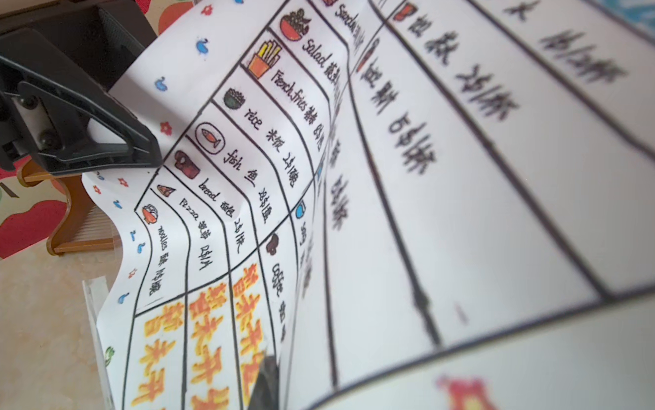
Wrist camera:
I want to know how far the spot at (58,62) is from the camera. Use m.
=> 0.114 m
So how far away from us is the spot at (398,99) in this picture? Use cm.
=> 7.4 cm
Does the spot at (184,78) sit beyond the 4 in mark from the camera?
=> yes
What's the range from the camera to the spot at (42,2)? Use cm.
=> 14.1 cm
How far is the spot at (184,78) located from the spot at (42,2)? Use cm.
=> 8.8 cm
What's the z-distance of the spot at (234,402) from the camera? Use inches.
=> 4.3 in
